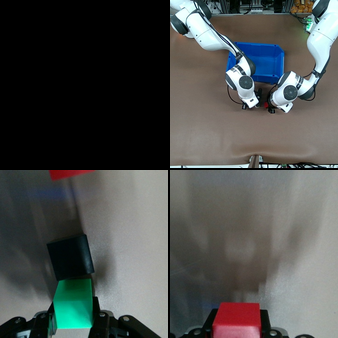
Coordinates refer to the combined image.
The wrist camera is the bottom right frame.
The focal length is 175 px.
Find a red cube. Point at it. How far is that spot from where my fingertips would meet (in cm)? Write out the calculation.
Where the fingertips would meet: pixel (239, 327), depth ≈ 16.4 cm
Red cube: pixel (237, 335), depth ≈ 11.2 cm
Ahead = object depth − fingertip depth = 11.2 − 16.4 = -5.2 cm
Right of the fingertips ≈ 0.2 cm
Down from the fingertips ≈ -1.4 cm
Total distance = √(ahead² + right² + down²) = √((-5.2)² + 0.2² + (-1.4)²) = 5.4 cm
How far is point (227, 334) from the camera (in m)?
0.112
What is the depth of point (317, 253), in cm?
16.4
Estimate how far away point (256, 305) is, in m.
0.138
